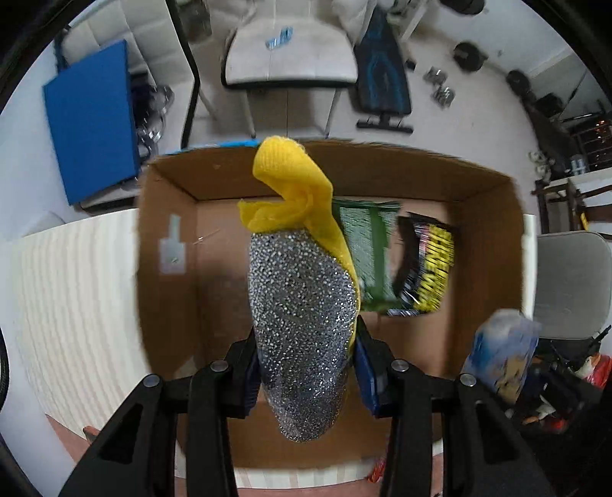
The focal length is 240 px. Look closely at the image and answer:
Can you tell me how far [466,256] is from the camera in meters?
0.232

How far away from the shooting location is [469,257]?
22.6 centimetres

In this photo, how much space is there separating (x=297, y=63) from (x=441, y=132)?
3.043 ft

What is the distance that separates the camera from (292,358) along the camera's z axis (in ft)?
0.286

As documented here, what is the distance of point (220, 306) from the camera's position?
0.234 meters

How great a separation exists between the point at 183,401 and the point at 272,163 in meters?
0.090

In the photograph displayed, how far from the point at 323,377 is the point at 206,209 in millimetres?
208

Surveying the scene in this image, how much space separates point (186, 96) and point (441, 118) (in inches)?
50.80

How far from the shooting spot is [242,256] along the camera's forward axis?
0.238 meters

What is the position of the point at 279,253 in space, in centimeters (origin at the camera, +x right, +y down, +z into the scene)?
(-1.0, -0.2, 8.5)

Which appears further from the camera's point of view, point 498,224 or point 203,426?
point 498,224

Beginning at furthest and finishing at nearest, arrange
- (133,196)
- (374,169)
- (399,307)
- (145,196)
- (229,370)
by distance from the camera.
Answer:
1. (133,196)
2. (399,307)
3. (374,169)
4. (145,196)
5. (229,370)

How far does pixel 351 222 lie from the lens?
0.696 ft

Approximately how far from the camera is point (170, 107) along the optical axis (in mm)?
511

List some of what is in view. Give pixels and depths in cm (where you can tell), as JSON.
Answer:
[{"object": "striped table mat", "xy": [73, 306]}, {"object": "blue board", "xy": [92, 119]}, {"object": "open cardboard box", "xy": [168, 275], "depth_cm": 16.7}, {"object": "green packet", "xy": [367, 252], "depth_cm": 21.0}, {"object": "silver-and-yellow scrubbing sponge", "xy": [302, 306], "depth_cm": 8.5}, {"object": "black-and-yellow packet", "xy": [428, 268], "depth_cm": 22.3}]

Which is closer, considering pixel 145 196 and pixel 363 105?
pixel 145 196

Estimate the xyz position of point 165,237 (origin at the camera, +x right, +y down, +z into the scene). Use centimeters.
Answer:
(-11.5, -1.7, 16.5)

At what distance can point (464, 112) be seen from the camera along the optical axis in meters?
1.040
